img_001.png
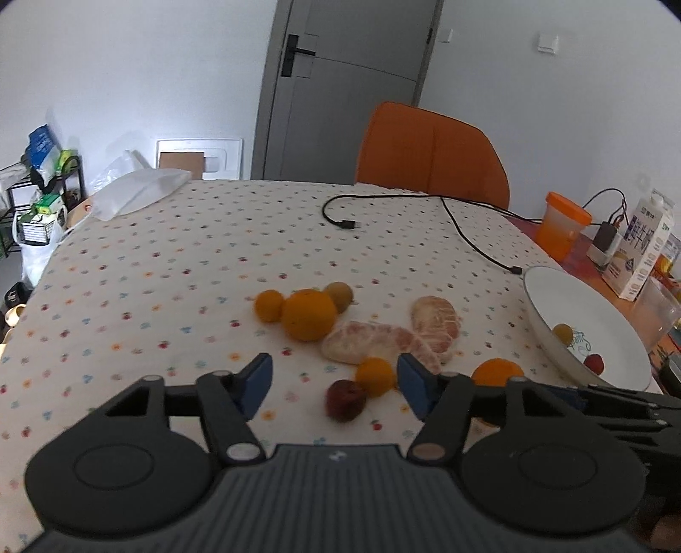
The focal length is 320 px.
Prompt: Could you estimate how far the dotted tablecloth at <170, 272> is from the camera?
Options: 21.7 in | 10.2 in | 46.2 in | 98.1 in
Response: 10.2 in

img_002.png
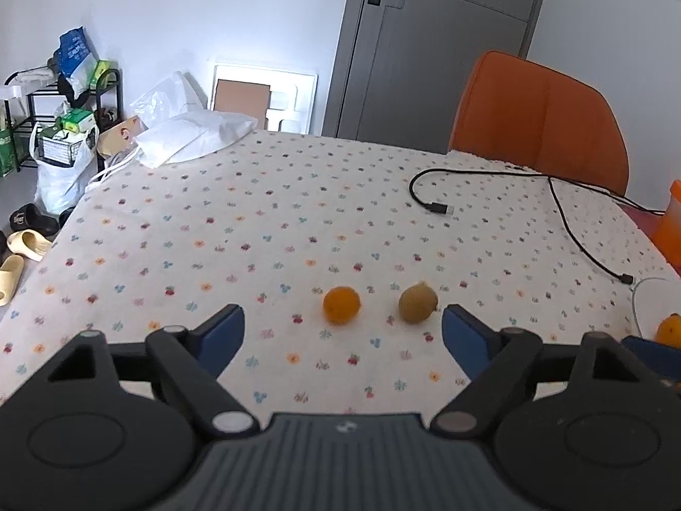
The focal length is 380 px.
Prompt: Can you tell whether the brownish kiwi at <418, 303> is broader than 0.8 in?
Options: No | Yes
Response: Yes

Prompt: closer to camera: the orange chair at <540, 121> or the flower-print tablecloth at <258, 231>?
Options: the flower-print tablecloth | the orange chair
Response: the flower-print tablecloth

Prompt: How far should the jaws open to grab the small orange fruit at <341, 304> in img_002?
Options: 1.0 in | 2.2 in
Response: 1.0 in

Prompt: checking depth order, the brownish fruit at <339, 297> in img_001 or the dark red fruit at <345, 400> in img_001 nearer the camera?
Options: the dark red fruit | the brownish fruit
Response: the dark red fruit

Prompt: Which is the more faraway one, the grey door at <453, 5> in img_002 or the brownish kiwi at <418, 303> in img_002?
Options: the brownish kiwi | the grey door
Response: the grey door

